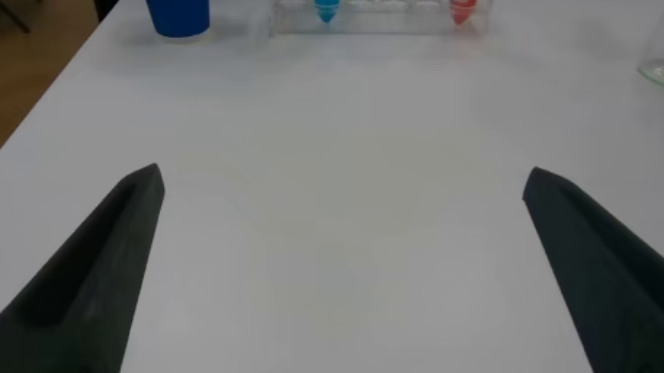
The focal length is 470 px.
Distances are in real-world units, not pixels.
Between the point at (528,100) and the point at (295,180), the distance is 236 millimetres.
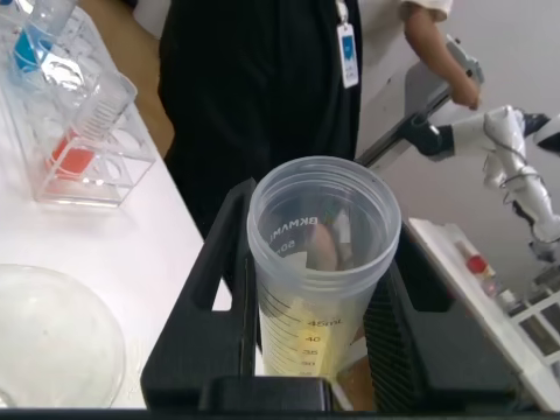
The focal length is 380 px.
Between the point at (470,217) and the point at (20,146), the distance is 3089 millimetres.
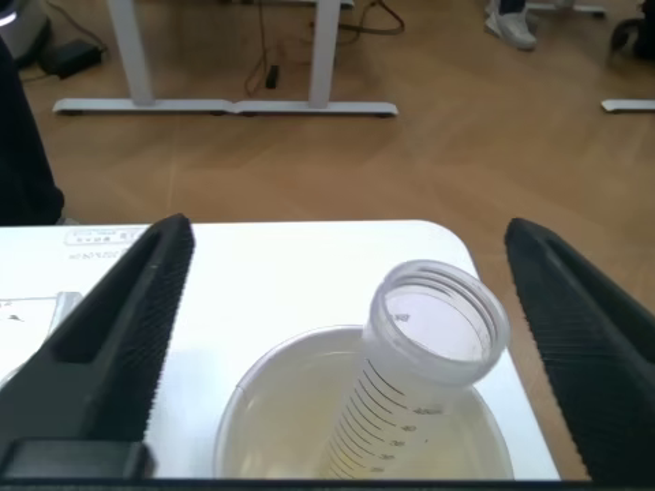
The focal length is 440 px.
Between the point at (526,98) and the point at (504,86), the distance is 105 millimetres.
